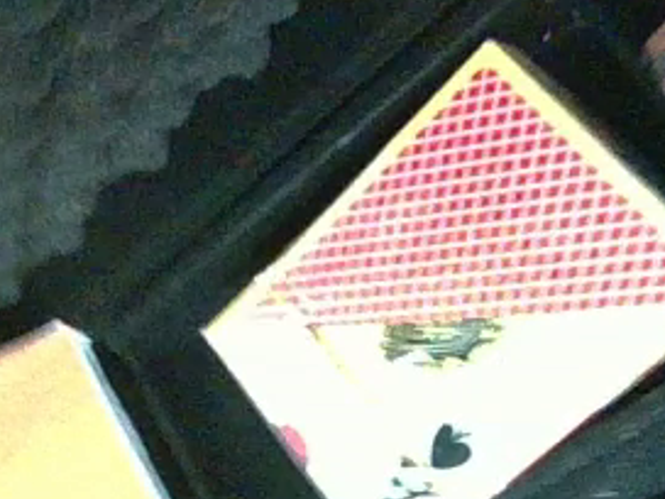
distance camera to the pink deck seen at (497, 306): 18.3 centimeters
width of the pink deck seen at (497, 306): 6.4 centimeters
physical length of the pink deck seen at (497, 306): 9.2 centimeters
